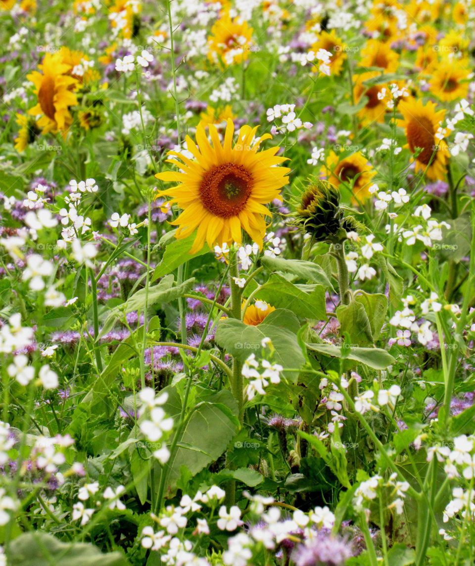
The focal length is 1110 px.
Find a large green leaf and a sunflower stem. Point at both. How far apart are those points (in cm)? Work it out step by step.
Large green leaf: at (205, 436), depth ~ 126.9 cm
Sunflower stem: at (237, 368), depth ~ 133.4 cm
Offset in the image plane ~ 8.1 cm
Depth offset = 133.4 - 126.9 = 6.5 cm
Distance = sqrt(offset in the image plane**2 + depth offset**2) = sqrt(8.1**2 + 6.5**2) = 10.4 cm
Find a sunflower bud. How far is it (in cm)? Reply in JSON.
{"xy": [322, 213], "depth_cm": 138.2}
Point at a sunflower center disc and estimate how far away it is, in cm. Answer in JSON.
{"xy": [225, 189], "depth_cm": 135.0}
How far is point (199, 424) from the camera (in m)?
1.28
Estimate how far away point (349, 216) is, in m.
1.42
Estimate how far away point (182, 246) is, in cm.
136.2
